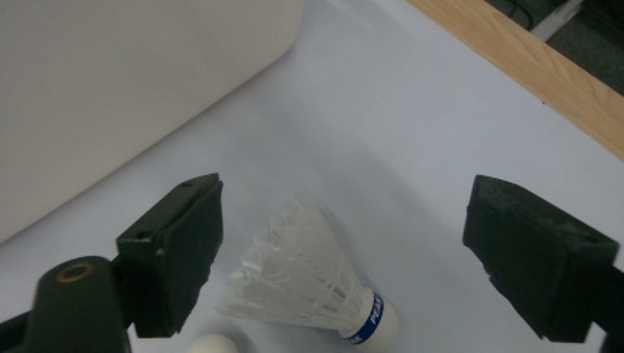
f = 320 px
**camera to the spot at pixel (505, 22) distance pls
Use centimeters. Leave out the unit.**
31.1

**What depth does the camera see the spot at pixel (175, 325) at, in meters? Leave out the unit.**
0.069

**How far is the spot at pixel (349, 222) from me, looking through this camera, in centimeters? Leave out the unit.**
18.6

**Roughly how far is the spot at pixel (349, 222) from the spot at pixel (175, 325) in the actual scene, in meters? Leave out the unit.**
0.128

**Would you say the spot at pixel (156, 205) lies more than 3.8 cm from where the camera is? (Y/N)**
Y.

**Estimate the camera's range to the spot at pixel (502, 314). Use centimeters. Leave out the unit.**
17.7

